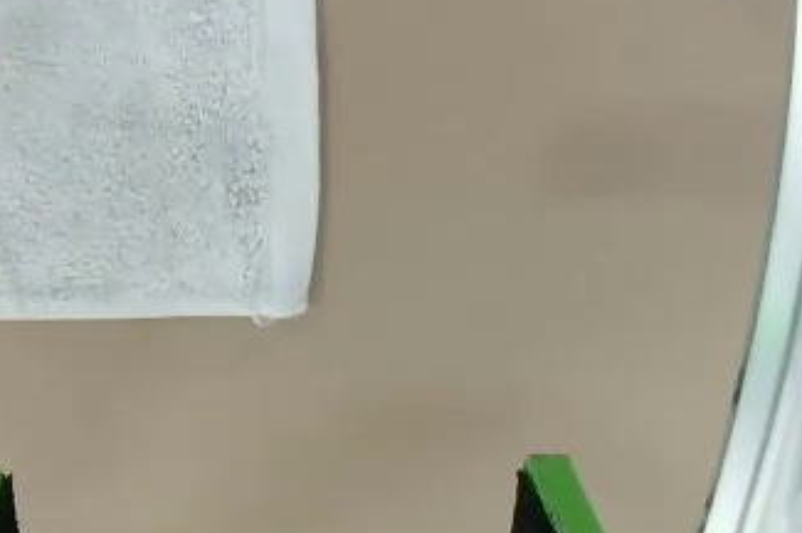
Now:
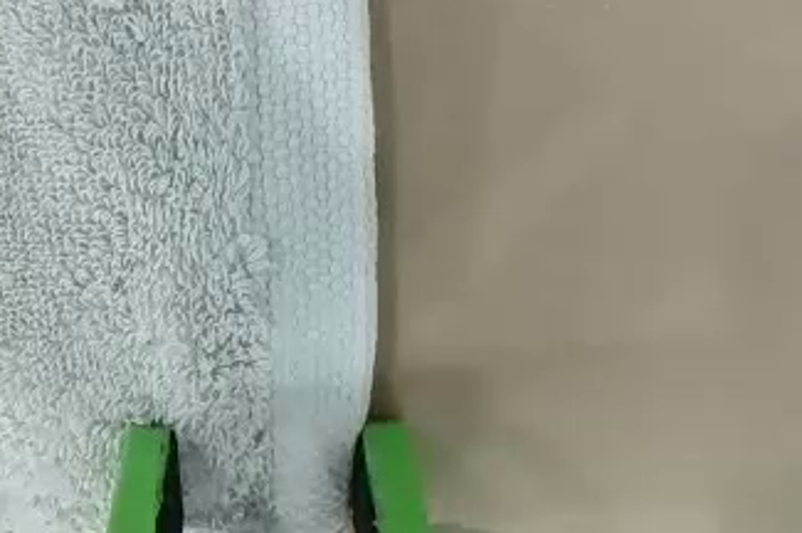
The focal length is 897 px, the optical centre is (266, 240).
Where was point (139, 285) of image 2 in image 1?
[204, 156]
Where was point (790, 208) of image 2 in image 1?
[536, 120]
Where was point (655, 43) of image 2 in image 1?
[454, 38]
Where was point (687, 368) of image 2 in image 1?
[487, 206]
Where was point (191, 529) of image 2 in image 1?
[221, 304]
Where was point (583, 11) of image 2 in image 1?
[417, 23]
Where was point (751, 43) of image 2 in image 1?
[505, 36]
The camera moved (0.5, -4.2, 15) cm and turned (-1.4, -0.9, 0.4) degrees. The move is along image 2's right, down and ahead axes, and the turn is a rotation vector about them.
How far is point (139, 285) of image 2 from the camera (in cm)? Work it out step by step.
Same point in image 1: (204, 156)
Lens distortion: small
Without the rotation = (204, 156) rotated by (1.4, 0.9, -0.4) degrees = (217, 134)
Shift in y = 134 - 285 = -151 px
Pixels from centre = 134 - 240 = -106 px
Depth = (focal length × move down - pixels from centre × move ahead) / shift = (897 × (-4.2) - (-106) × 15) / (-151) = (-3767.4 - (-1590)) / (-151) = -2177.4 / (-151) = 14.4 cm
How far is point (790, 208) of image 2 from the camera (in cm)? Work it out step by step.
Same point in image 1: (536, 120)
Lens distortion: too large to triangulate
Depth ≈ 13.4 cm
